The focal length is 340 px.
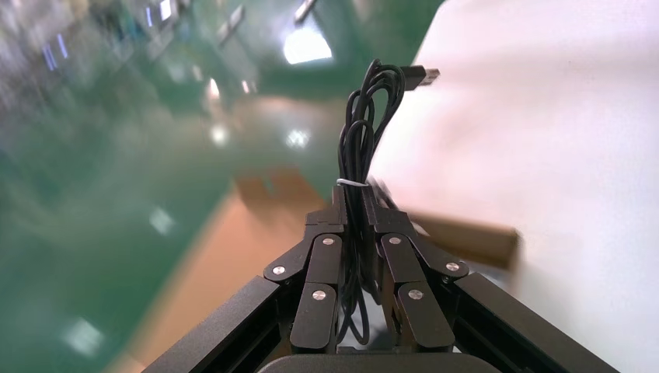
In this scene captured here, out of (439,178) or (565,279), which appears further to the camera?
(439,178)

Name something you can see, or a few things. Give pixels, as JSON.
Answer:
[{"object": "bundled cable", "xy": [361, 148]}]

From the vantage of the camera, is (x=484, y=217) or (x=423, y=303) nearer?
(x=423, y=303)

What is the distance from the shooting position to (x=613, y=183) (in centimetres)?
30.8

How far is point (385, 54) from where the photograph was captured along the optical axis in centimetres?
205.9

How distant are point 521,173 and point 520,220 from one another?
0.057m

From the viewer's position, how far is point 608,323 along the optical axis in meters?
0.250

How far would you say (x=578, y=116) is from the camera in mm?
365

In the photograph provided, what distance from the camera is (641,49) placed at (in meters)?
0.383

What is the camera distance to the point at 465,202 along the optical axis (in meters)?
0.359

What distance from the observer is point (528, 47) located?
0.460 metres

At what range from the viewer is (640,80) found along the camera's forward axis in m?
0.360

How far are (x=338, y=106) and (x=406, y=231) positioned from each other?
189.6 cm

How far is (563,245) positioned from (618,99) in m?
0.188

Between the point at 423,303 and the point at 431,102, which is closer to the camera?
the point at 423,303

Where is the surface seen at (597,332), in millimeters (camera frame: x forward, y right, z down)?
(250, 199, 106)

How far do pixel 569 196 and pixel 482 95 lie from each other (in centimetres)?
18.0

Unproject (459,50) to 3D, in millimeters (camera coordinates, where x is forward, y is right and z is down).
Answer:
(516, 198, -216)
